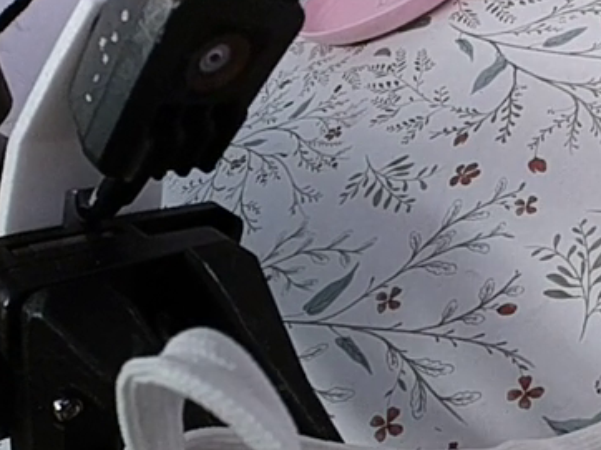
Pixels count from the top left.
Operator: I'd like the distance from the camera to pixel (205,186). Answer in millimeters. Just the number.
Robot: 445
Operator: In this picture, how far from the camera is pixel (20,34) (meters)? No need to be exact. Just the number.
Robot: 0.56
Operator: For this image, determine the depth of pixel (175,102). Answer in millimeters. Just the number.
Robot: 109
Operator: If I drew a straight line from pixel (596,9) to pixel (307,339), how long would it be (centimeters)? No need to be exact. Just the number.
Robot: 27
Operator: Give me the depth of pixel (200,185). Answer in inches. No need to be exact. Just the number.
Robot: 18
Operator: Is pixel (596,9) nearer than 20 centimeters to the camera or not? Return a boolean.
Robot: false
